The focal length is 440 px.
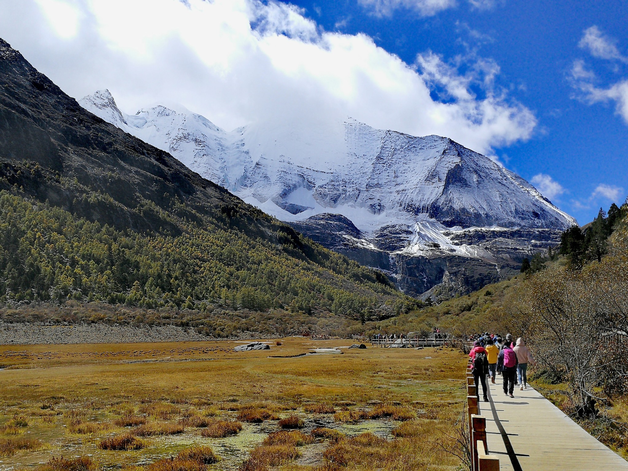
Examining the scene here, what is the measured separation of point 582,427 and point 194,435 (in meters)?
13.3

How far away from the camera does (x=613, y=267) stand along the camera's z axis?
901 inches

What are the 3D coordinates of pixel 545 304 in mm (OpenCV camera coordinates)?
(11128, 3307, 21078)

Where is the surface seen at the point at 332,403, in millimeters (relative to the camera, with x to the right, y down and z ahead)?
(974, 8850, 23047)

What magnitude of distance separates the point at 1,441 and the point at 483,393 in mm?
18366

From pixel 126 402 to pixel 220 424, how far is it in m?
8.88

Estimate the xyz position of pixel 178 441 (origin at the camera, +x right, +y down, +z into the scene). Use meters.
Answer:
(-4.81, 7.33, 15.59)

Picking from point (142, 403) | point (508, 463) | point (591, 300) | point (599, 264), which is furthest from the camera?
point (599, 264)

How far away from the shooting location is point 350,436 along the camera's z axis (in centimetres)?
1617

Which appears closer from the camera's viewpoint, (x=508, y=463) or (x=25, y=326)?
(x=508, y=463)

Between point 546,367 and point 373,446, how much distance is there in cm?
1629

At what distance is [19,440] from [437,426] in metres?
15.2

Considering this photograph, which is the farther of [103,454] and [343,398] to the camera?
[343,398]

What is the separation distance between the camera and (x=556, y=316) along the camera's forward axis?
65.9ft

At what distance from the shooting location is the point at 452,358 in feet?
155

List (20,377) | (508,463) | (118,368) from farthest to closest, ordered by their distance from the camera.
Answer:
(118,368)
(20,377)
(508,463)

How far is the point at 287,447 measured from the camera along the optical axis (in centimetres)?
1430

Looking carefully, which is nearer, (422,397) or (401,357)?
(422,397)

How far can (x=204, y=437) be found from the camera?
1628 cm

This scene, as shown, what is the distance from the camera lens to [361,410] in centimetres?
2103

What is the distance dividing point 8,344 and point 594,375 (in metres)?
79.5

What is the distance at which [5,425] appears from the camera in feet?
58.5

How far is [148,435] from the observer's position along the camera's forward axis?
1645 centimetres
